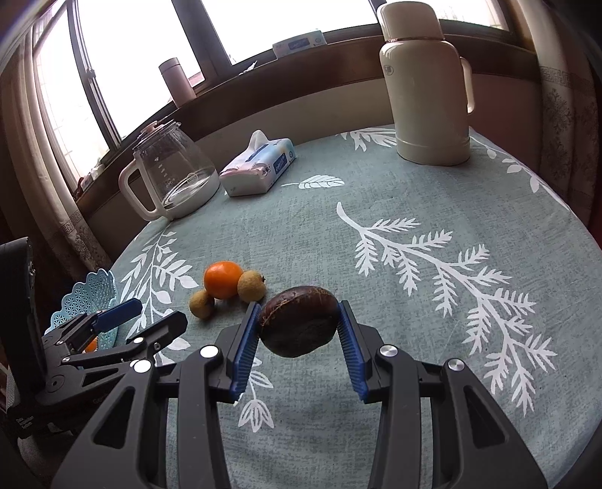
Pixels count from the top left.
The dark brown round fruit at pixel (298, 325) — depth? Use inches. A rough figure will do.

4

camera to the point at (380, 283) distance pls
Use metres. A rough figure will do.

0.17

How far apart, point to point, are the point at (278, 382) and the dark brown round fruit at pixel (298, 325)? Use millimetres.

76

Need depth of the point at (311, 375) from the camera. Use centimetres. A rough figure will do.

14

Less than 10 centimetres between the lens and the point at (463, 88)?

no

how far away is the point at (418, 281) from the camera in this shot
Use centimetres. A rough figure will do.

16

